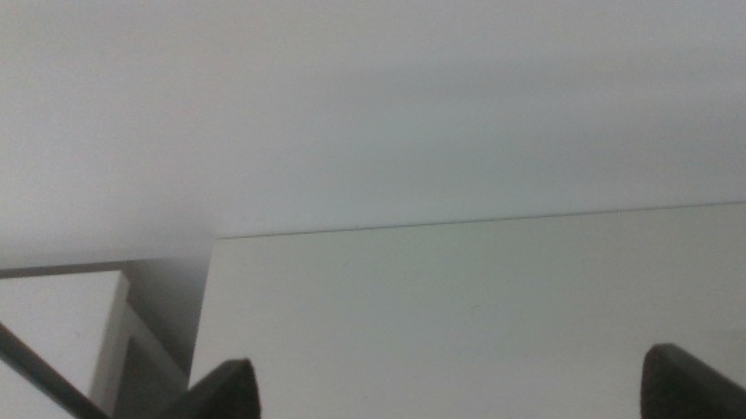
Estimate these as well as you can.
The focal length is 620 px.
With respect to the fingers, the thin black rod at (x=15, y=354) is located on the left.
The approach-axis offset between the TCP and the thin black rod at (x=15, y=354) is 28 cm.
